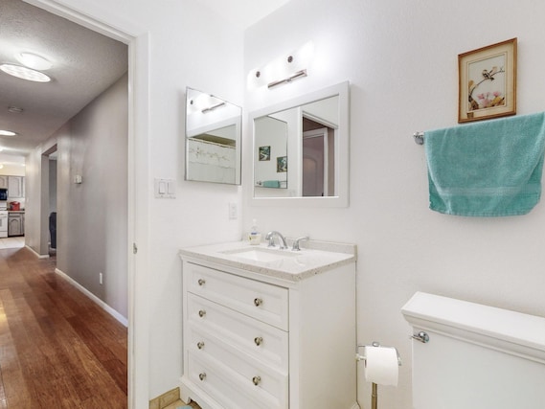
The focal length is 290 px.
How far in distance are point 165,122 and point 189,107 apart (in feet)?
0.60

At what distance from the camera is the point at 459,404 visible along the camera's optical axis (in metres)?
0.99

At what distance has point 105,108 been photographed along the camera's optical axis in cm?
299

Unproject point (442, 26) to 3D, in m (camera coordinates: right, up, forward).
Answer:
(0.75, 0.79, 1.29)

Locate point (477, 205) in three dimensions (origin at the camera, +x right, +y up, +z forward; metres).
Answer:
(0.81, 0.00, 1.15)

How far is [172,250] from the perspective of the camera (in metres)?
1.69

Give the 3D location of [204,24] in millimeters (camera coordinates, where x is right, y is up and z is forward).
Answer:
(-445, 1176, 1873)

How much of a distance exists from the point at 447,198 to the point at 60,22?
2572 mm

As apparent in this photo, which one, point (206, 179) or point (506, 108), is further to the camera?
point (206, 179)

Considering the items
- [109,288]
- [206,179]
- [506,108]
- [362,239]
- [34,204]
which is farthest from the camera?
[34,204]

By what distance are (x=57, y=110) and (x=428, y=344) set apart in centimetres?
460

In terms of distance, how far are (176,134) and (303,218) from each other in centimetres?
92

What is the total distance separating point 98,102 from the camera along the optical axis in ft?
10.5

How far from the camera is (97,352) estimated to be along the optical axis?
2200 mm

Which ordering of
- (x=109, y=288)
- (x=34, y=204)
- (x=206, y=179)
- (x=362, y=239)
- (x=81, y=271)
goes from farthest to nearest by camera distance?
(x=34, y=204)
(x=81, y=271)
(x=109, y=288)
(x=206, y=179)
(x=362, y=239)

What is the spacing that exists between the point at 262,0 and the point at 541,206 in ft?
6.11

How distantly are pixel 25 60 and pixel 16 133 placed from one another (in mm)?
3365

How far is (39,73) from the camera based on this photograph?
104 inches

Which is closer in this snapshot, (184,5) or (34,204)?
(184,5)

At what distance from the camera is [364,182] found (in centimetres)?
152

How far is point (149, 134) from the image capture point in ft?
5.19

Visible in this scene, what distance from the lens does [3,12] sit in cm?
182

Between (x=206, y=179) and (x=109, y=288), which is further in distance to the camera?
(x=109, y=288)
